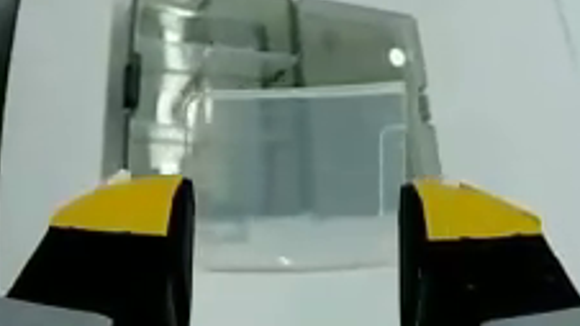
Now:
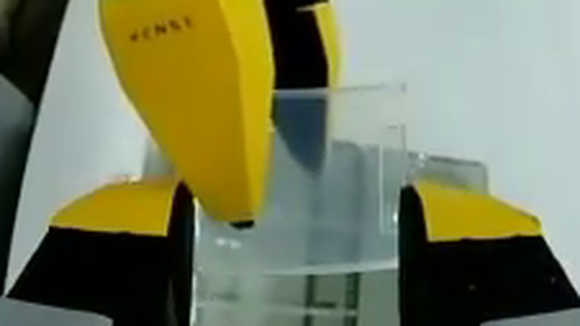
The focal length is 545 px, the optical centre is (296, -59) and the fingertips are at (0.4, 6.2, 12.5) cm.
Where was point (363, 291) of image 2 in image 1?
[312, 112]
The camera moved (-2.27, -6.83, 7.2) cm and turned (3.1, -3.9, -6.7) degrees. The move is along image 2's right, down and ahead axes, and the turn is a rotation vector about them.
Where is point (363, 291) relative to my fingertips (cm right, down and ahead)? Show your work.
Match in image 1: (312, 112)
Lens distortion: too large to triangulate
Depth: about 28.3 cm
Right of the camera: about 4.1 cm
Down from the camera: about 21.5 cm
Offset = (right, down, depth) - fingertips = (4.1, 21.5, 28.3) - (0.4, 6.2, 12.5) = (3.7, 15.3, 15.8) cm
If I closed now, would that point be between the fingertips? no
